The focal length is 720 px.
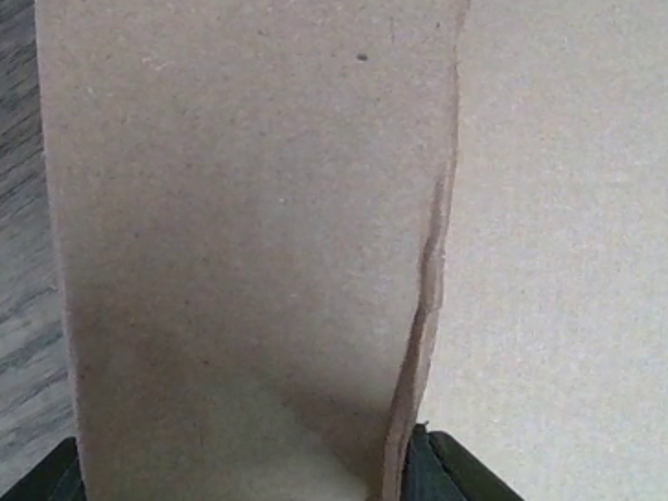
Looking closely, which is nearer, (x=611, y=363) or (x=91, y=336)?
(x=91, y=336)

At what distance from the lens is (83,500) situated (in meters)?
0.08

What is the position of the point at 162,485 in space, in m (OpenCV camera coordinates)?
(-0.020, 0.028, 0.085)

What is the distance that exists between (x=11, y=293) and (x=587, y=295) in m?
0.14

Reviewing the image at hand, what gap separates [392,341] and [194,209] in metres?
0.03

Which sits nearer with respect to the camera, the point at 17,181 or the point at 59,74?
the point at 59,74

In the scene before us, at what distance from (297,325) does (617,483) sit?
14.0 cm

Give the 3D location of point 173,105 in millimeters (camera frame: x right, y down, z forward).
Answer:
(-17, -15, 74)

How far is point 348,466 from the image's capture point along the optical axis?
90 mm

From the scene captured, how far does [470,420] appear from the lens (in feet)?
0.59

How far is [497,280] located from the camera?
0.577 feet

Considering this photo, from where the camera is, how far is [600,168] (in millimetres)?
178

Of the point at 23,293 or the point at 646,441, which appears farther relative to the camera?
the point at 646,441

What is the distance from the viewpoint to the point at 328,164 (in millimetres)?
80

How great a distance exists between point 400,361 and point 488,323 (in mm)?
93

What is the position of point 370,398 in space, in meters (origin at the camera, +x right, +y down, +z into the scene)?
(0.004, 0.018, 0.088)

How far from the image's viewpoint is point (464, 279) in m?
0.17

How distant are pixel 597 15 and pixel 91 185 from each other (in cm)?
13.7

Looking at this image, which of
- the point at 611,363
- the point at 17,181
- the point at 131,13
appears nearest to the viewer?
the point at 131,13

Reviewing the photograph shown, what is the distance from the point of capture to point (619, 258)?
182 millimetres

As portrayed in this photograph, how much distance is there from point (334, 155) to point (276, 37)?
14 millimetres

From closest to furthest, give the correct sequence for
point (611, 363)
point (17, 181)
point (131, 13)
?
point (131, 13) → point (17, 181) → point (611, 363)

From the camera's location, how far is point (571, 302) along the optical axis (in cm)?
18.1
